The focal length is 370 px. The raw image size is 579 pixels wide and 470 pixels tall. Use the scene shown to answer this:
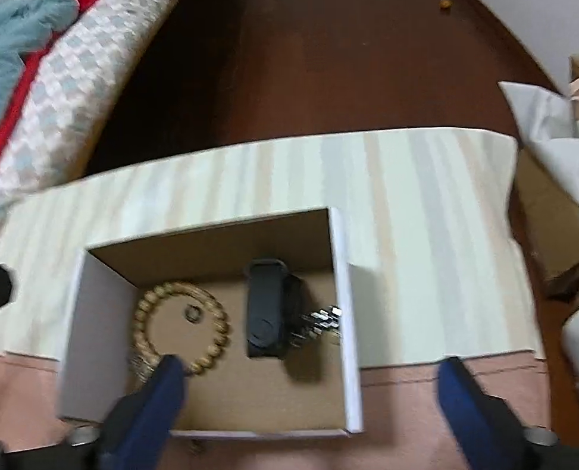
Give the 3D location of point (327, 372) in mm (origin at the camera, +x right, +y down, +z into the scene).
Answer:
(23, 86, 217)

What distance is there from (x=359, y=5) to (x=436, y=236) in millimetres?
1474

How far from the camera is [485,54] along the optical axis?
101.6cm

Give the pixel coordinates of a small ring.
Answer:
[193,313]

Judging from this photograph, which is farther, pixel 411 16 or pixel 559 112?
pixel 411 16

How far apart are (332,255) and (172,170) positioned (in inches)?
7.63

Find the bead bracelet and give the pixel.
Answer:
[218,328]

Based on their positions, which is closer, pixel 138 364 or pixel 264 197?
pixel 138 364

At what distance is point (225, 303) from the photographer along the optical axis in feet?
0.844

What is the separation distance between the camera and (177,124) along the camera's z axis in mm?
1111

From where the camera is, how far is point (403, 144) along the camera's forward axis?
299 millimetres

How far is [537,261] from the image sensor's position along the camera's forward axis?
0.572m

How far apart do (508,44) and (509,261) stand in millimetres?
1177

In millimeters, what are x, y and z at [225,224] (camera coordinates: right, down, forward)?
(-37, -6, 209)

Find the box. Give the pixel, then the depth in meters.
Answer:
[347,334], 0.160 meters

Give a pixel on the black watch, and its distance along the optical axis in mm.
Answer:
(266, 310), 183 mm

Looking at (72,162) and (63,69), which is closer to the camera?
(72,162)

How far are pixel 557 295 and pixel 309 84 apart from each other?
90.1 centimetres

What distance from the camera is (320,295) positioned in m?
0.244

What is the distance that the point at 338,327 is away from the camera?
0.228 m

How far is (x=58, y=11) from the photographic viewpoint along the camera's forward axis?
611mm
